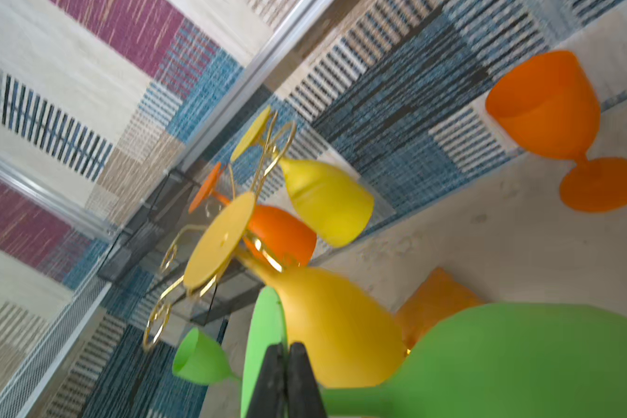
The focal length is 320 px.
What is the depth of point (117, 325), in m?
0.813
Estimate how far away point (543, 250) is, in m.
0.385
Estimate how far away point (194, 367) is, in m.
0.598
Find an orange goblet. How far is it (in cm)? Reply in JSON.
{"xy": [540, 118], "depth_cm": 30.5}
